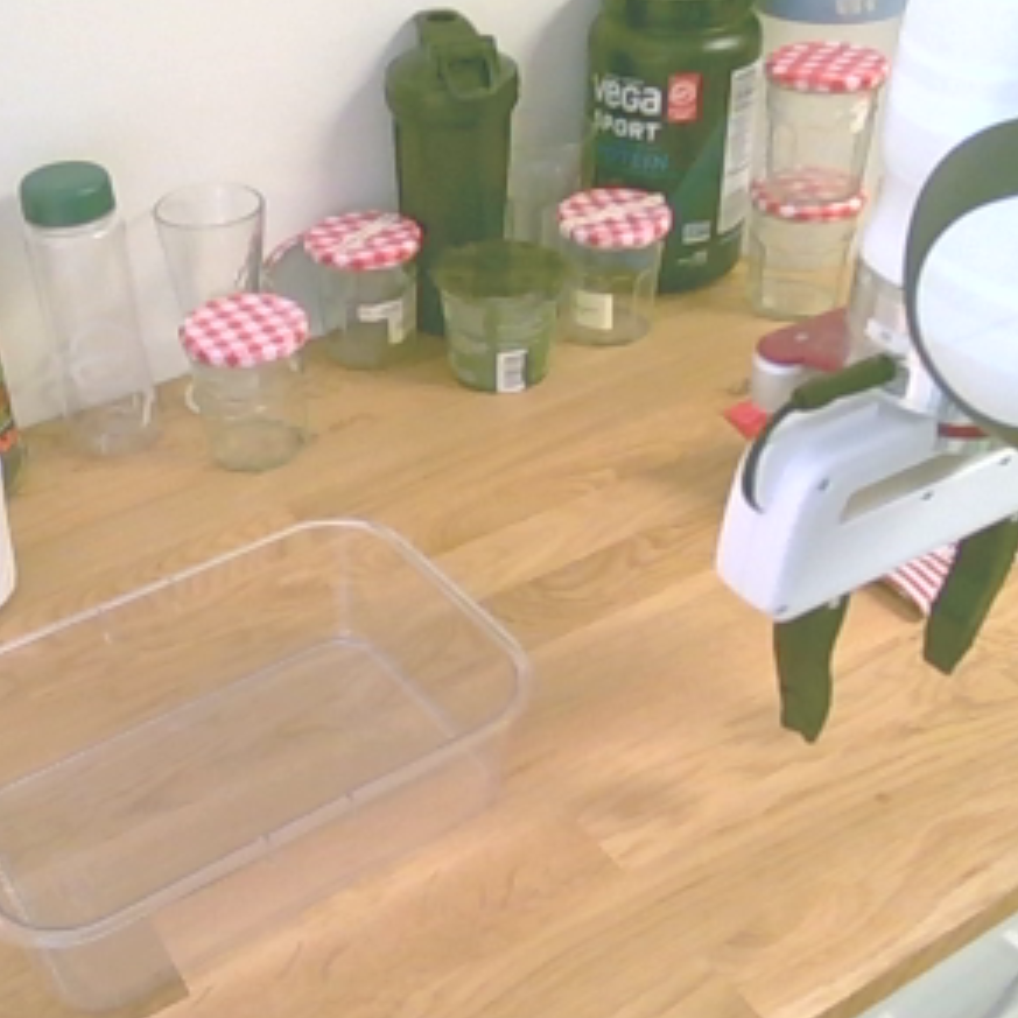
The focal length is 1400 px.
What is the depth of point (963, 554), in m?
0.622
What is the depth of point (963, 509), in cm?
56.3
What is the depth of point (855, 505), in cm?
53.0
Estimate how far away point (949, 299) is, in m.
0.382
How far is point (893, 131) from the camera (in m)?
0.482
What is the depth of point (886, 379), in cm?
51.6
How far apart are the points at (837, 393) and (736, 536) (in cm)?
6.6
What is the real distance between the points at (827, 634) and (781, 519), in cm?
8.7
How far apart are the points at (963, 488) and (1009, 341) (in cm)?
20.1
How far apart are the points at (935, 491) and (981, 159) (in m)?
0.201
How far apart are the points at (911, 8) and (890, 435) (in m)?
0.148
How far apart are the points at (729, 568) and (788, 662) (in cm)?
8.6
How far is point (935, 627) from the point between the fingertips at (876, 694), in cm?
4.4
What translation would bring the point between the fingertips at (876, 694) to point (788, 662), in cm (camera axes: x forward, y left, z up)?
-3.8, 5.2, 1.8
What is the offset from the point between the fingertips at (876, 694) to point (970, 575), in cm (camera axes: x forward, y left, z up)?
-2.0, -3.4, 5.5
